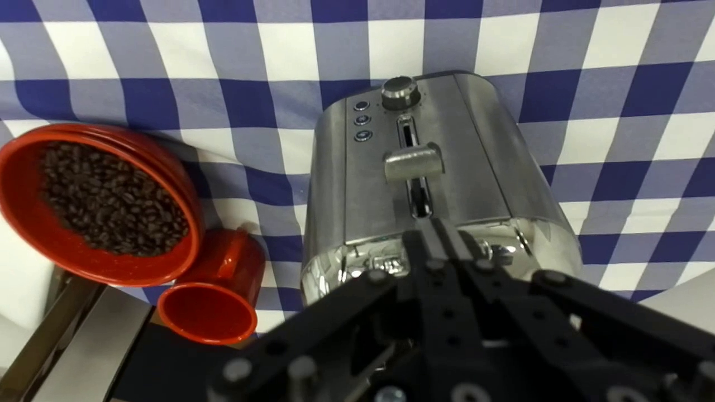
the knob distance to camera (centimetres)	27
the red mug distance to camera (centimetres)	38
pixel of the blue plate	Blue plate not found.
